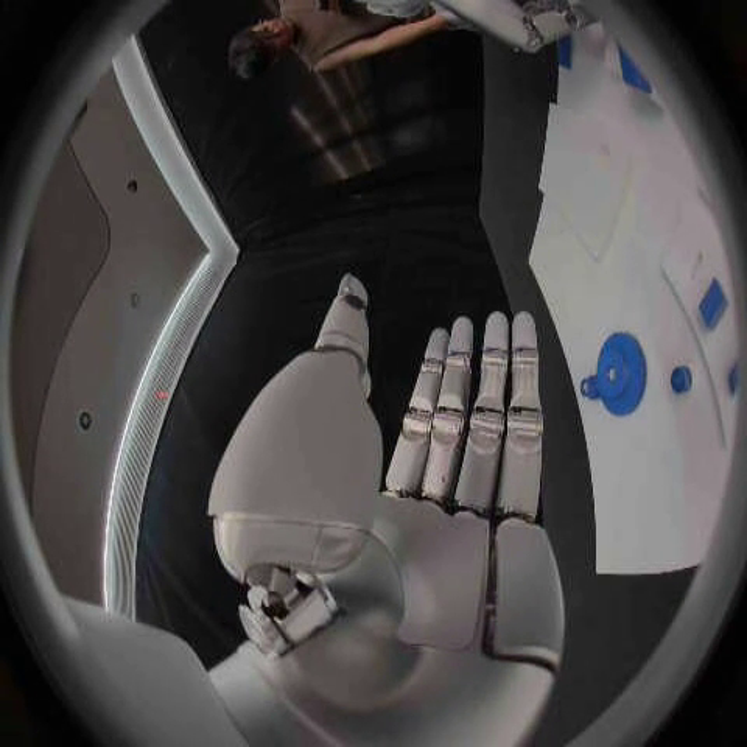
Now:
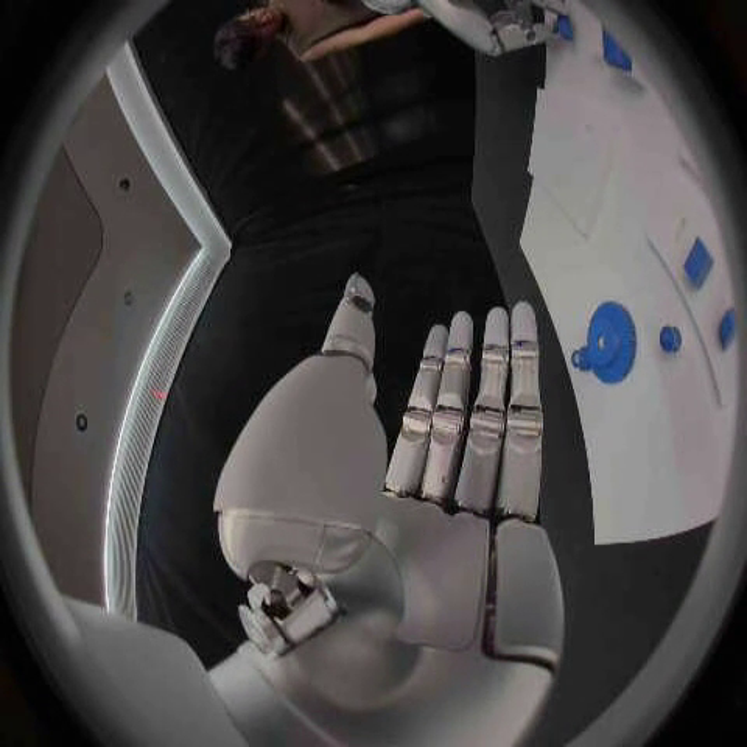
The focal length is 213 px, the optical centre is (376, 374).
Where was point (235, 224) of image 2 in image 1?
[243, 230]
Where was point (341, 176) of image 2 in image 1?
[348, 185]
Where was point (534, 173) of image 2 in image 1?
[545, 191]
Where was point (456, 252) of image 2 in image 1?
[463, 265]
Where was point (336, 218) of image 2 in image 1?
[343, 227]
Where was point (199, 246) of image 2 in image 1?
[207, 250]
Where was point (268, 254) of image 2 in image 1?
[275, 261]
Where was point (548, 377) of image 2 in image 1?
[555, 400]
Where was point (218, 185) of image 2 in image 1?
[226, 191]
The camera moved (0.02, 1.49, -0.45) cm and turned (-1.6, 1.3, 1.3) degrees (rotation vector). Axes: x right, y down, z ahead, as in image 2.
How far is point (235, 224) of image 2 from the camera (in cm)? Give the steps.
Match in image 1: (243, 230)
Lens distortion: too large to triangulate
Depth ≈ 134.4 cm
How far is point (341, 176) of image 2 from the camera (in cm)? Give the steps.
Match in image 1: (348, 185)
Lens distortion: too large to triangulate
Depth ≈ 105.7 cm
